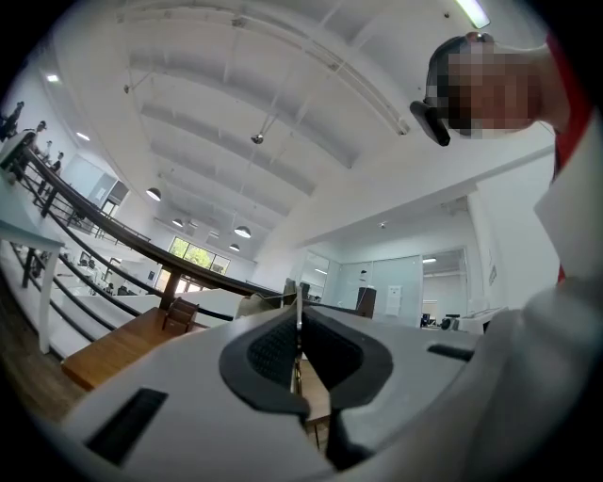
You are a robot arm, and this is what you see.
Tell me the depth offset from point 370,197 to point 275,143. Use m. 0.81
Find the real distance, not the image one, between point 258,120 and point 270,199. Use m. 2.60
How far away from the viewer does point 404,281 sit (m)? 2.75
